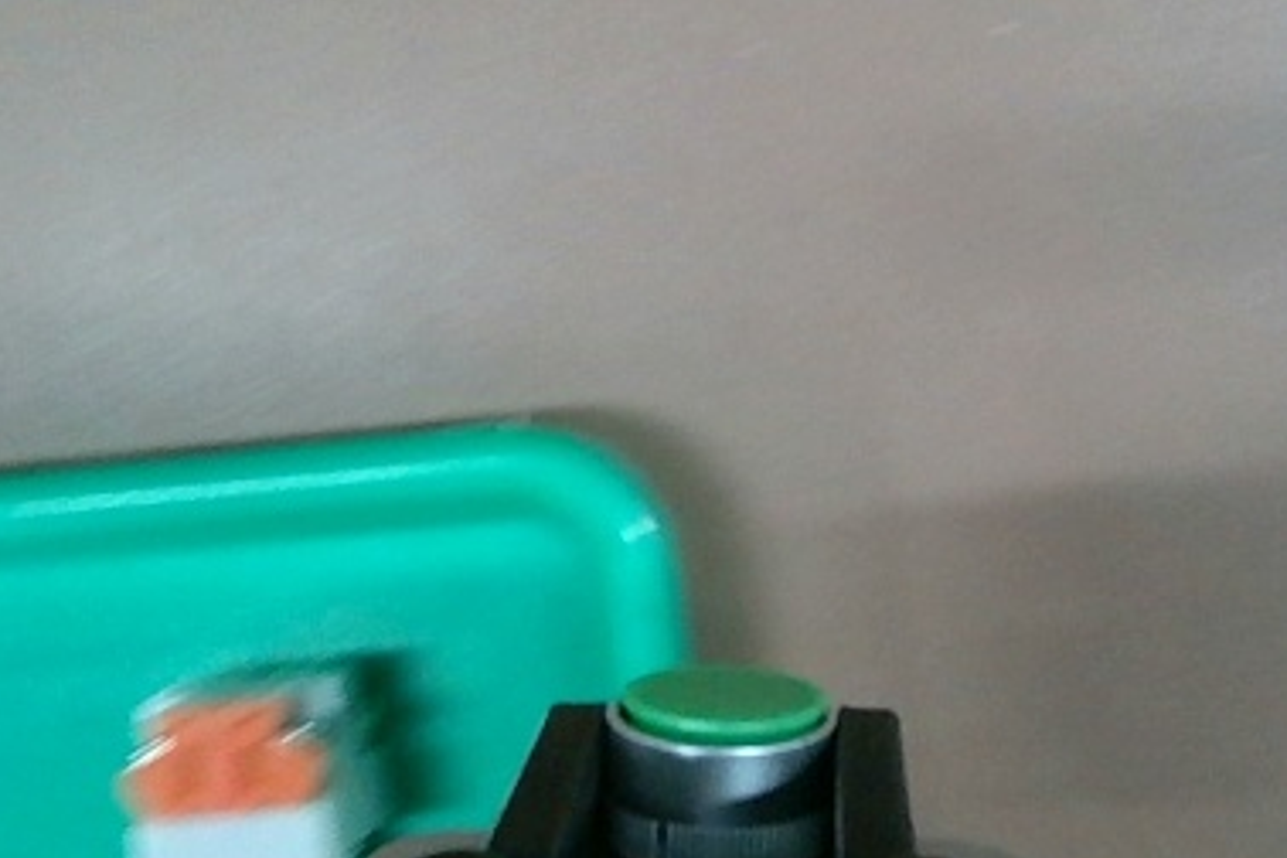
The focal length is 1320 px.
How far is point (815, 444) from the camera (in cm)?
25.9
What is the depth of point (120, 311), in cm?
26.2
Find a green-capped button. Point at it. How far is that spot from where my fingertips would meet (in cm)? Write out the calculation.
Where the fingertips would meet: at (717, 837), depth: about 16.4 cm
Green-capped button: at (716, 706), depth: about 15.3 cm
Ahead = object depth - fingertip depth = 15.3 - 16.4 = -1.1 cm
Right of the fingertips: about 0.1 cm
Down from the fingertips: about -1.9 cm
Distance = sqrt(ahead^2 + right^2 + down^2) = sqrt((-1.1)^2 + 0.1^2 + (-1.9)^2) = 2.2 cm
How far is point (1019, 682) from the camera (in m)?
0.261
